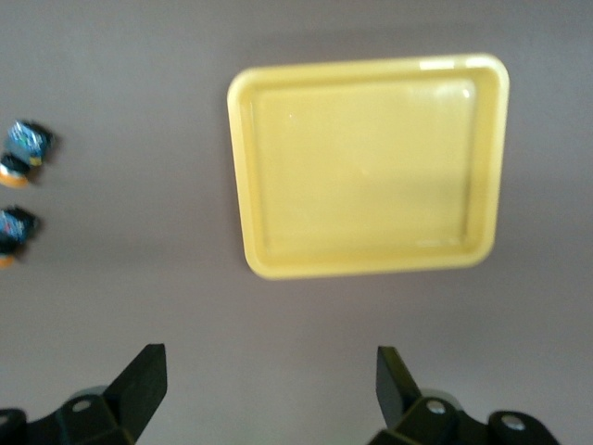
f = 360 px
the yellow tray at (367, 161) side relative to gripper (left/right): right
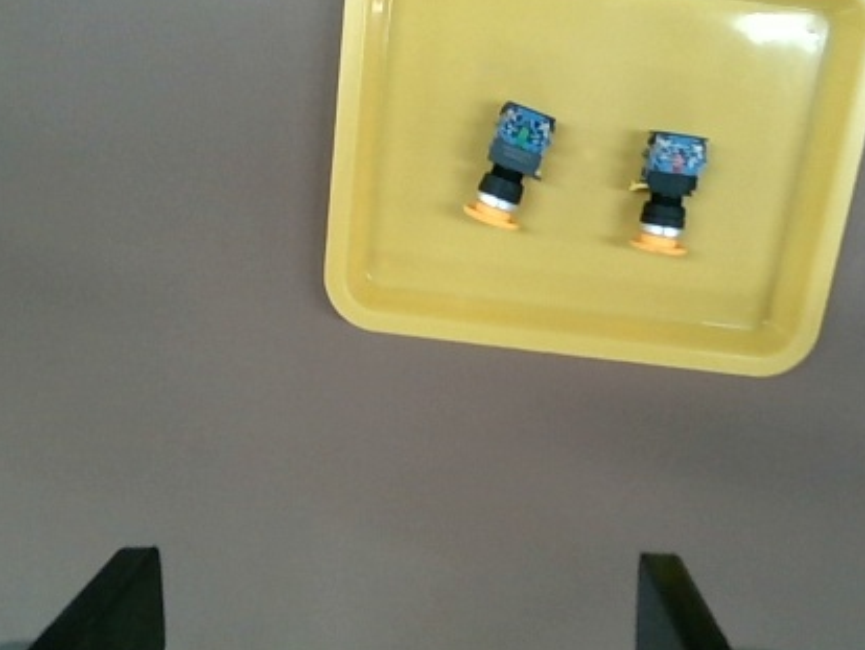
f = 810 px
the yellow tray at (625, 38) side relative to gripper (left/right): right
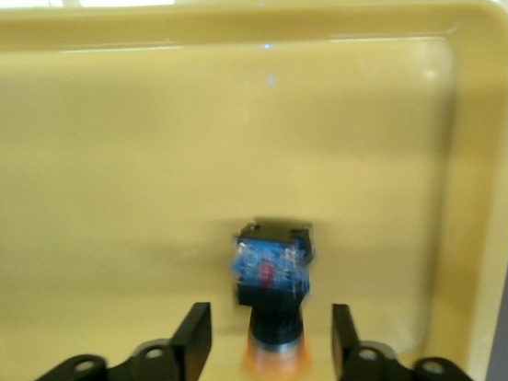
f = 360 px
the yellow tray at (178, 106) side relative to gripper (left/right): left
